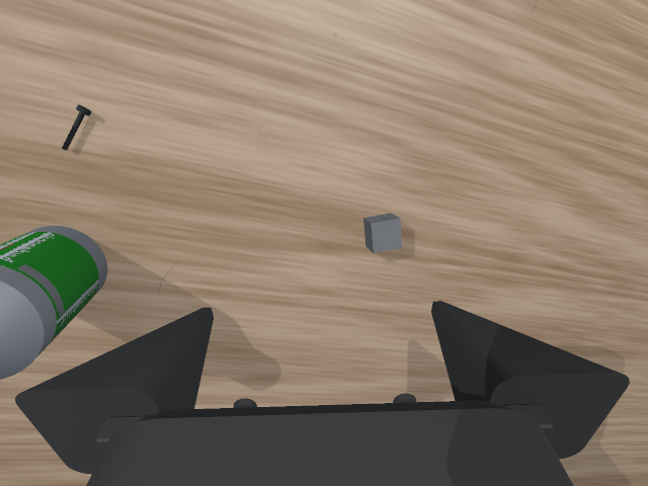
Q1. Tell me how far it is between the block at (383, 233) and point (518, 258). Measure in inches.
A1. They're about 5.4 in apart.

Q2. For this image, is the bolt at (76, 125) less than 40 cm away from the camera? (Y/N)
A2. Y.

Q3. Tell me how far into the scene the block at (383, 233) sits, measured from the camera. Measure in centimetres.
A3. Close to 24.8 cm.

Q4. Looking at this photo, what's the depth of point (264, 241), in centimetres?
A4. The depth is 25.0 cm.

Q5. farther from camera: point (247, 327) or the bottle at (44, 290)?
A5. That would be point (247, 327).

